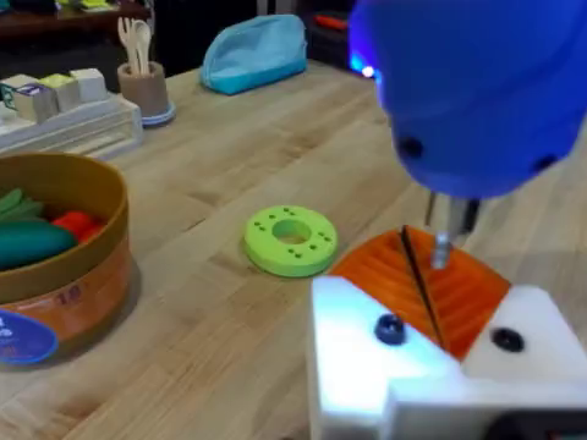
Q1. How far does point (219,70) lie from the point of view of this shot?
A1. 69.6cm.

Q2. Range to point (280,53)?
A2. It's 76.3cm away.

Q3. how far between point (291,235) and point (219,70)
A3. Somewhere around 37.6cm.

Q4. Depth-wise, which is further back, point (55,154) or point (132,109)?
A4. It's point (132,109).

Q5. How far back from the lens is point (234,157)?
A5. It's roughly 55.9cm from the lens.

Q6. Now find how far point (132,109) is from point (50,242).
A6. It comes to 30.1cm.

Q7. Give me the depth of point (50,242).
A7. 27.1cm from the camera.

